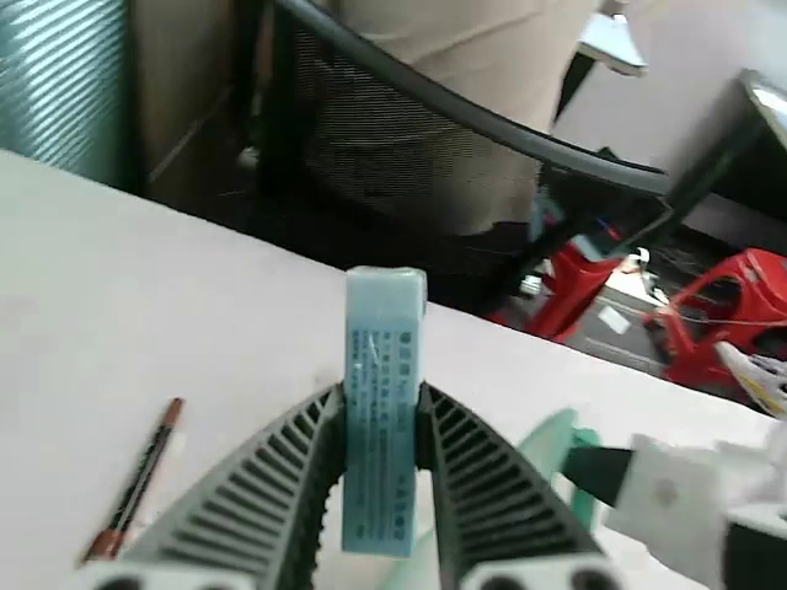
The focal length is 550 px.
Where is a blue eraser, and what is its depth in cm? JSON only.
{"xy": [384, 467], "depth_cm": 12.7}
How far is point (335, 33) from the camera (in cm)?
58.1
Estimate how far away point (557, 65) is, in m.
0.667
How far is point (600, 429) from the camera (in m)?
0.525
